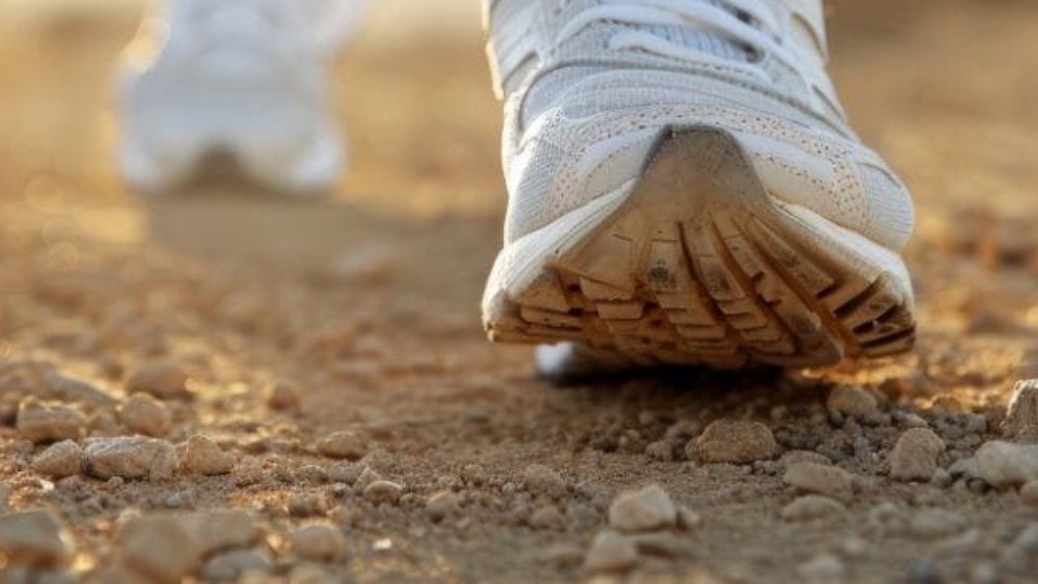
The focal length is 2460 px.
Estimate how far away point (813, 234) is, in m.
0.555
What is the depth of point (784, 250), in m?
0.551
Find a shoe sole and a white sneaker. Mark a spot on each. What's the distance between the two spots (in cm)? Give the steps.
Shoe sole: pixel (702, 271), depth ~ 55.1 cm
White sneaker: pixel (671, 73), depth ~ 60.6 cm
Offset in the image plane ~ 4.4 cm
Depth offset = 60.6 - 55.1 = 5.5 cm
Total distance = sqrt(offset in the image plane**2 + depth offset**2) = sqrt(4.4**2 + 5.5**2) = 7.0 cm
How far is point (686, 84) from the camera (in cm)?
60.1
